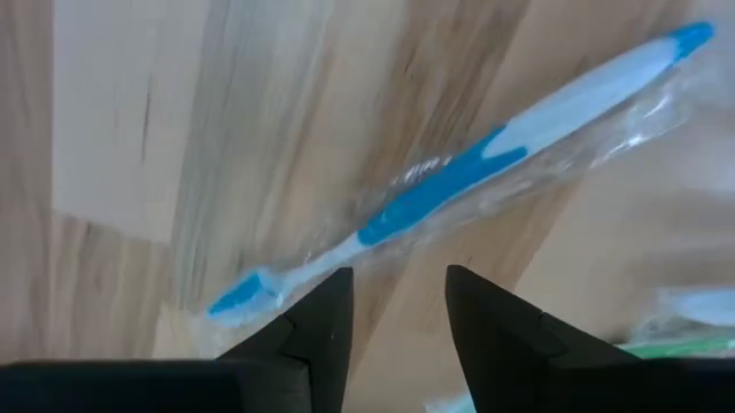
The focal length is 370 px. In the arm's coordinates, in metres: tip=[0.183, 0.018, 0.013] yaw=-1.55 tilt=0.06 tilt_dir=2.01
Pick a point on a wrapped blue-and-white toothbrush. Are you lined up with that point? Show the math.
Wrapped blue-and-white toothbrush: at (461, 182)
Going straight down, the gripper lands at: (402, 236)
Gap right in the picture: about 0.018 m
Gap up in the picture: about 0.022 m
Picture right, in the arm's axes = (cos(yaw), sin(yaw)) = (cos(-1.55), sin(-1.55)) = (0.021, -1.000)
Picture up, in the arm's axes = (-sin(yaw), cos(yaw)) = (1.000, 0.021)
Move = gap right * picture right + gap up * picture up = 0.018 * (0.021, -1.000) + 0.022 * (1.000, 0.021) = (0.022, -0.018) m
New position = tip + move = (0.183, 0.018) + (0.022, -0.018) = (0.205, 0.000) m
Distance to move = sqrt(0.022^2 + (-0.018)^2) = 0.028 m
Lined up (within 0.02 m)? 0.028 >= 0.02, so no
